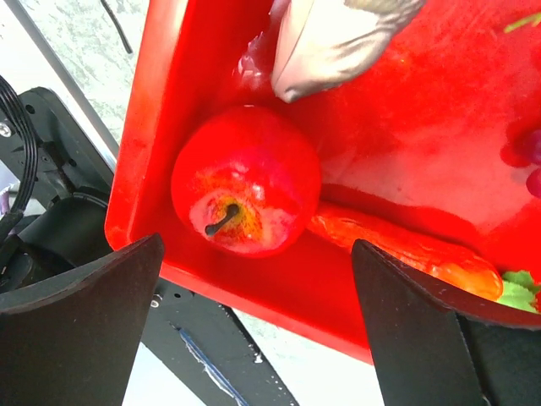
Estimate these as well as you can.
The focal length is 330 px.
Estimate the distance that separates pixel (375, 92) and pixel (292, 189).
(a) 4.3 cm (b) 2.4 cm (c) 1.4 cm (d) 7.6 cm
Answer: (d) 7.6 cm
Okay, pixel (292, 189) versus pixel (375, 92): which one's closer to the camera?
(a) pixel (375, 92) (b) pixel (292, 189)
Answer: (b) pixel (292, 189)
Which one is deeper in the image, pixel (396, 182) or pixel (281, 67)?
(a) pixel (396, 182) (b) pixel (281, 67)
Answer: (a) pixel (396, 182)
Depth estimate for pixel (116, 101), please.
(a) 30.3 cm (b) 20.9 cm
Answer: (b) 20.9 cm
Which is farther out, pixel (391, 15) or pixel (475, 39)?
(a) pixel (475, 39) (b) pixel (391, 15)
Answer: (a) pixel (475, 39)
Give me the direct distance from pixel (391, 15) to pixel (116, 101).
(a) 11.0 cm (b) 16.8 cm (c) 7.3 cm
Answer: (b) 16.8 cm
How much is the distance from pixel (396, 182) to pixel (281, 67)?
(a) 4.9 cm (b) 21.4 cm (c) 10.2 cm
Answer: (c) 10.2 cm
